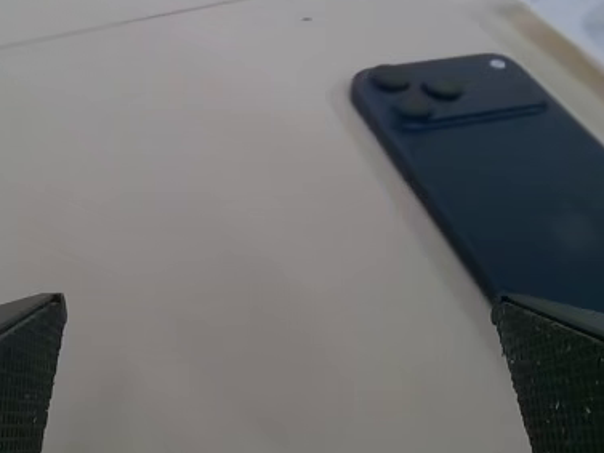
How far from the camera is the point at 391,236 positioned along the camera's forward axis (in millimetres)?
212

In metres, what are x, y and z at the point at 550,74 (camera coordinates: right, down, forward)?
(0.107, -0.066, 0.294)

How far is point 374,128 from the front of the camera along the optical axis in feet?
0.806

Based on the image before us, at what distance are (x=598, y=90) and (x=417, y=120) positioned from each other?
0.321ft

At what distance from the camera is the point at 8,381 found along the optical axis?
2.88 inches

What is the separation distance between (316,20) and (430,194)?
0.428 feet

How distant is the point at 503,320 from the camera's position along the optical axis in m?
0.103

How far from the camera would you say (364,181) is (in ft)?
0.754

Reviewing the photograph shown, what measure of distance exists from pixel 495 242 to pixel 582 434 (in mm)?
127

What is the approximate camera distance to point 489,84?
267 mm

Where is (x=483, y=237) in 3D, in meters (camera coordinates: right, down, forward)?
(0.056, 0.004, 0.205)

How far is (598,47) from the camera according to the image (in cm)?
31.3

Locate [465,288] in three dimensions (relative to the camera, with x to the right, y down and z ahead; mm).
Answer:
(49, 19, 198)

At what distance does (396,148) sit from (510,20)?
0.135m

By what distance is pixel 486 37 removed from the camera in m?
0.311

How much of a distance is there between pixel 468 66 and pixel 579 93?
0.167 feet

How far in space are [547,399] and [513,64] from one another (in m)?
0.218

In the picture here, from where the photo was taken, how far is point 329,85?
270 mm
